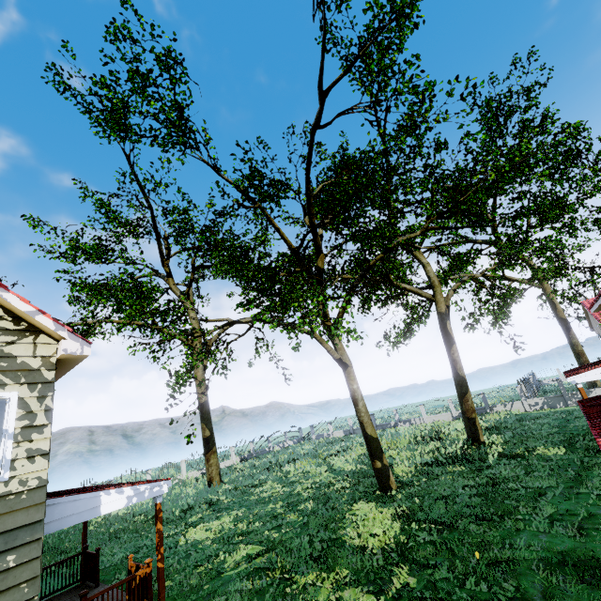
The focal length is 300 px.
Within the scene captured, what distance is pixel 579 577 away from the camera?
5.96 meters

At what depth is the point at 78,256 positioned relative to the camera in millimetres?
27922

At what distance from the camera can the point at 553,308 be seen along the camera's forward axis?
33.9 meters

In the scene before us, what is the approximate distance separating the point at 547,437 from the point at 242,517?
666 inches

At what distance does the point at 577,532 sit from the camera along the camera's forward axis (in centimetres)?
743

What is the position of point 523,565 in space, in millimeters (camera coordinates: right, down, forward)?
(4952, 5890, 6672)

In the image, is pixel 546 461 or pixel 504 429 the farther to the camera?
pixel 504 429

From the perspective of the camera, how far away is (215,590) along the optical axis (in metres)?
8.57

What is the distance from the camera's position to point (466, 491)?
11.4 meters

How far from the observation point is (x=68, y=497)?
6.76 m

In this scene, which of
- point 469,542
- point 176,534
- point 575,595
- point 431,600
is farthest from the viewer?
point 176,534

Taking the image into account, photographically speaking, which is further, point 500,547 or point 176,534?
point 176,534

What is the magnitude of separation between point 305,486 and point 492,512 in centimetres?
1135

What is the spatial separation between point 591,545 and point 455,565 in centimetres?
303

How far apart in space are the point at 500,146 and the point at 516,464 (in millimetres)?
20426

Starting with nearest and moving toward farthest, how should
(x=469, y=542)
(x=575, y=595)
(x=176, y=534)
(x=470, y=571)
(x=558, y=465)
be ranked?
(x=575, y=595) < (x=470, y=571) < (x=469, y=542) < (x=558, y=465) < (x=176, y=534)

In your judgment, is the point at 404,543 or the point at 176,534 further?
the point at 176,534

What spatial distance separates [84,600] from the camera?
6.73 metres

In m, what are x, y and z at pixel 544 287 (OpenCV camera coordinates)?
(28.21, -1.47, 34.78)

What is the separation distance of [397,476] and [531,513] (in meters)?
7.22

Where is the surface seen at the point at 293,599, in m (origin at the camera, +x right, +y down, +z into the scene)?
(-0.16, 6.99, 7.02)

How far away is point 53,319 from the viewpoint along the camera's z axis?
5.88 m

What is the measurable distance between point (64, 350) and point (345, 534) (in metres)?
10.1
